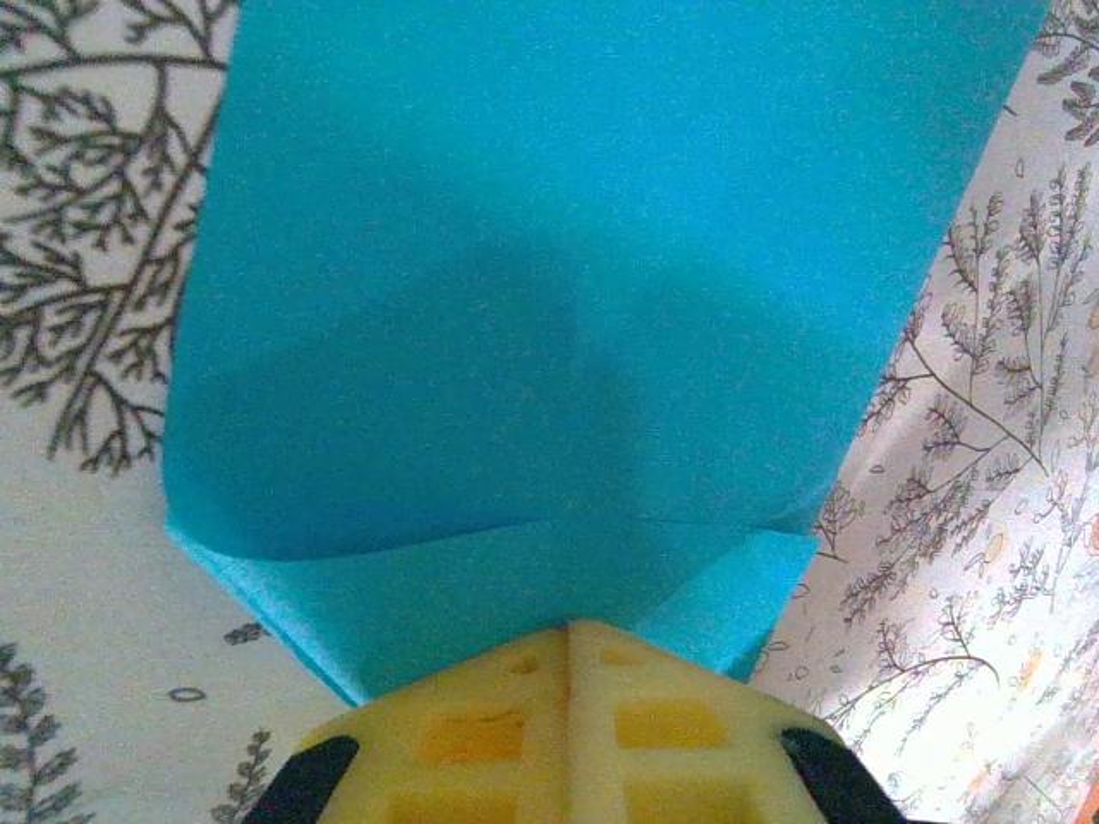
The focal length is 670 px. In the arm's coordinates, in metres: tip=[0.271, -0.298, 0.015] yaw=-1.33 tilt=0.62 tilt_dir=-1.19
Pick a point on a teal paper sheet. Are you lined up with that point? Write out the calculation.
Teal paper sheet: at (552, 290)
Spot straight below the gripper: (566, 655)
Offset right in the picture: about -0.003 m
Offset up in the picture: about 0.052 m
Picture right, in the arm's axes = (cos(yaw), sin(yaw)) = (cos(-1.33), sin(-1.33)) = (0.238, -0.971)
Picture up, in the arm's axes = (-sin(yaw), cos(yaw)) = (0.971, 0.238)
Move = offset right * picture right + offset up * picture up = -0.003 * (0.238, -0.971) + 0.052 * (0.971, 0.238) = (0.050, 0.015) m
New position = tip + move = (0.271, -0.298) + (0.050, 0.015) = (0.321, -0.283) m
Length of the move = sqrt(0.050^2 + 0.015^2) = 0.052 m
Lined up (within 0.02 m)? 0.052 >= 0.02, so no
